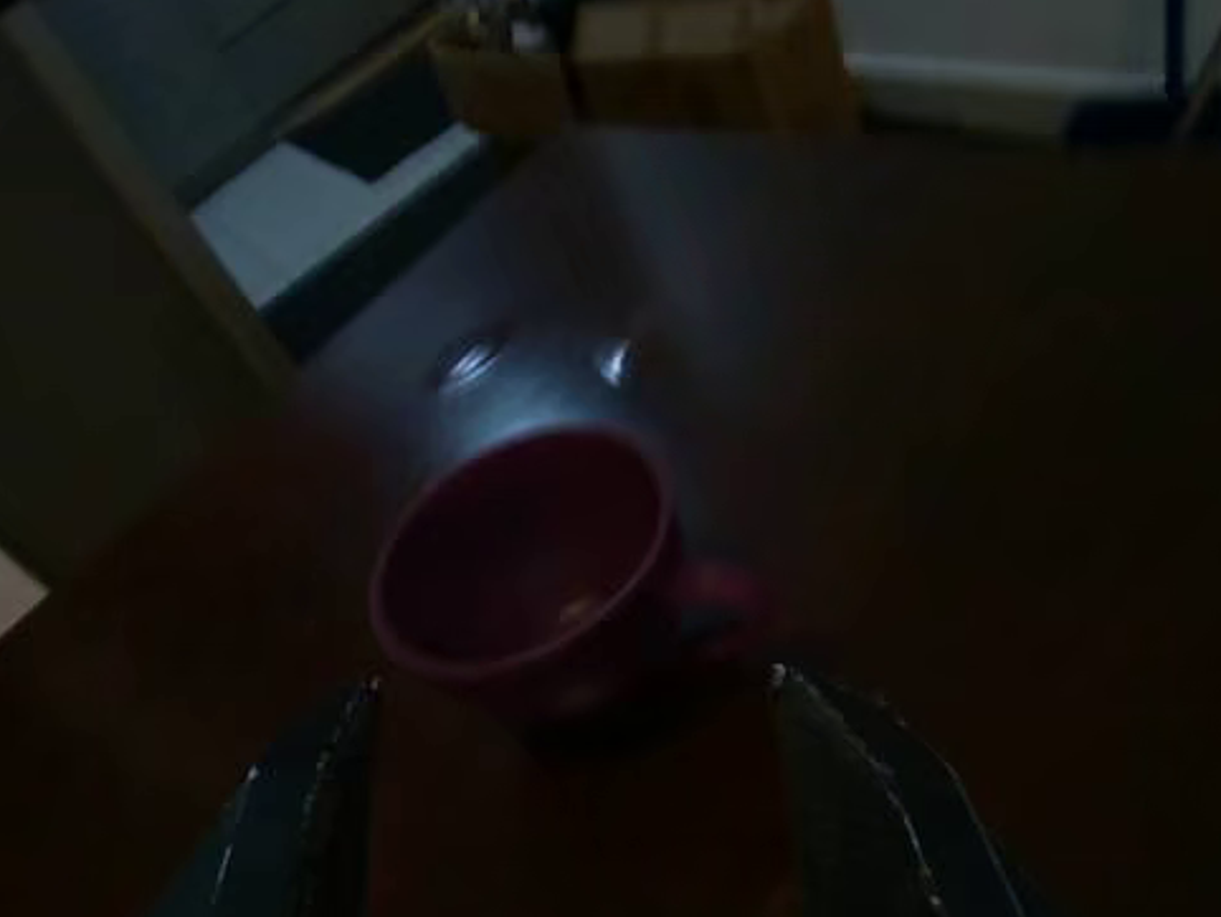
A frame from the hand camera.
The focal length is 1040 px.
- To stop the cup from being pushed sideways into the handle, which side of the cup should a stopper go on, right or left, as the camera sees it?
= right
- Which direction, left or right, should a viewer glance to move from the handle over to the cup in this picture?
= left
